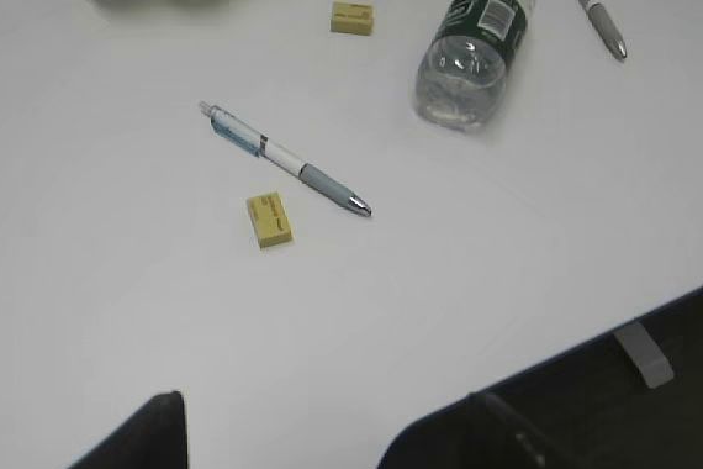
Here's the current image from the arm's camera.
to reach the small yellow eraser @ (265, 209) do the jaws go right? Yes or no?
No

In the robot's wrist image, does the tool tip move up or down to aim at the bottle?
Up in the wrist-cam view.

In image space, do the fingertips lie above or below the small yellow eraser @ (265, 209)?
In the picture, the fingertips are below the small yellow eraser @ (265, 209).

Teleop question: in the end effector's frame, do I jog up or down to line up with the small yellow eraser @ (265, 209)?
Go down.

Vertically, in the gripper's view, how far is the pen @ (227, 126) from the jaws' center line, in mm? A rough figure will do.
Estimate: 17 millimeters up.

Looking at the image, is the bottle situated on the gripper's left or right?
Right, I think.

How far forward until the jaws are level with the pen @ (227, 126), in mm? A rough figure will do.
The pen @ (227, 126) is 328 millimeters ahead.

